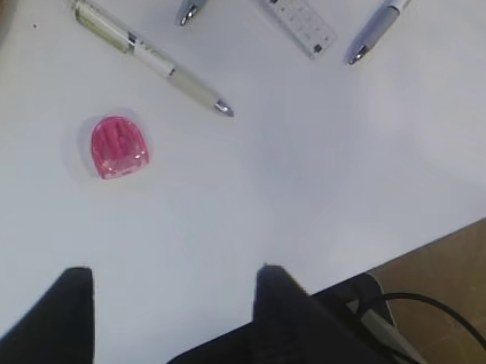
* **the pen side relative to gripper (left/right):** left
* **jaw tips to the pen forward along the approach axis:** 30 cm
